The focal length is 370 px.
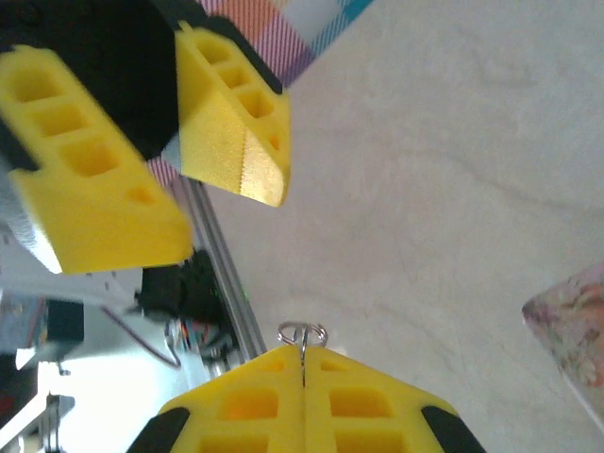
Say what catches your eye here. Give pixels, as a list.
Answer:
- thin grey metal key (302, 334)

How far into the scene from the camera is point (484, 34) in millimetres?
477

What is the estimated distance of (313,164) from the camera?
22.76 inches

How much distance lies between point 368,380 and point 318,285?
1.426 feet

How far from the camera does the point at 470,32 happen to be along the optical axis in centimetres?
49.0

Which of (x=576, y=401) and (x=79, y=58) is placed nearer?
(x=79, y=58)

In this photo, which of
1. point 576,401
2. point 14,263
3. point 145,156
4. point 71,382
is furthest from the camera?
point 71,382

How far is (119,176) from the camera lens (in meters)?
0.089

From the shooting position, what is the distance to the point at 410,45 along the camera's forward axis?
542mm

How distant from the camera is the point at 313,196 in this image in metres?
0.558

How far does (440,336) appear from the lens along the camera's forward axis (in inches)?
15.54

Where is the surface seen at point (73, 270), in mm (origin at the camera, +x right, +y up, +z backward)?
(-58, -11, -95)

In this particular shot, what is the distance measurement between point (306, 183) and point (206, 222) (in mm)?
223

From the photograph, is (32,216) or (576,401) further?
(576,401)

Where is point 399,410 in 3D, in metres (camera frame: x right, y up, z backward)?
(0.017, -0.030, -0.062)

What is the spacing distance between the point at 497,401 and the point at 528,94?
0.333 m

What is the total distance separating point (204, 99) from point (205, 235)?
0.569 meters

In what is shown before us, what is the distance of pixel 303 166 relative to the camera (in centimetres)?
58.9
